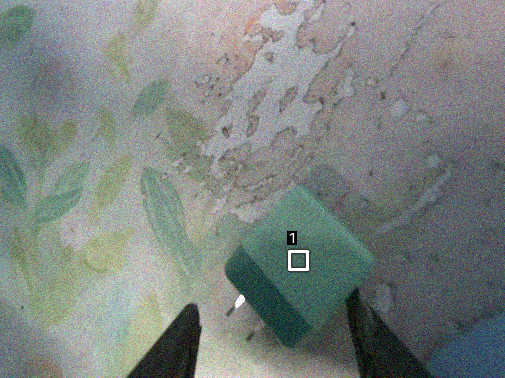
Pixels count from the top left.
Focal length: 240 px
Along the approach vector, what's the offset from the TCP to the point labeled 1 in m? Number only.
0.006
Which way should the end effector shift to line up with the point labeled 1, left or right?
right
